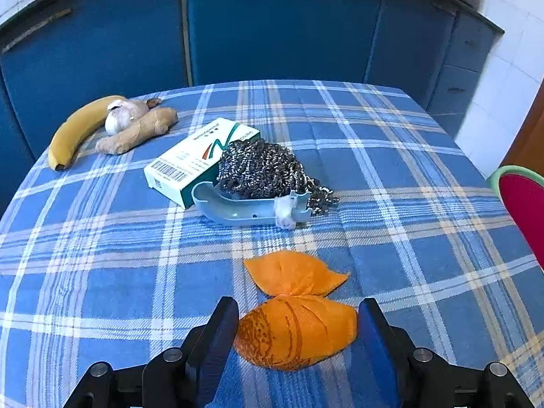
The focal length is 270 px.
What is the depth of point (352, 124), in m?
0.265
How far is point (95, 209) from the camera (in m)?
0.171
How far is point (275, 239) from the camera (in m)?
0.167
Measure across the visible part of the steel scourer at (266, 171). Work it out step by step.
Physical size ≈ 7.1 cm
Edges: (219, 162), (321, 183)
Size in pixels = √((321 - 219)² + (183 - 162)²) = 104 px
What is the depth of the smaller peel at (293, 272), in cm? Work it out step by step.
Physical size ≈ 5.5 cm
Edges: (248, 272), (345, 274)
Size in pixels = √((345 - 248)² + (274 - 272)²) = 97 px
Distance = focal length · physical size / size in pixels = 270 · 5.5 / 97 = 15.3 cm
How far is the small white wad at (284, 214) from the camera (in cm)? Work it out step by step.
Physical size ≈ 2.1 cm
Edges: (284, 229), (285, 196)
Size in pixels = √((285 - 284)² + (229 - 196)²) = 33 px
Distance = focal length · physical size / size in pixels = 270 · 2.1 / 33 = 17.2 cm
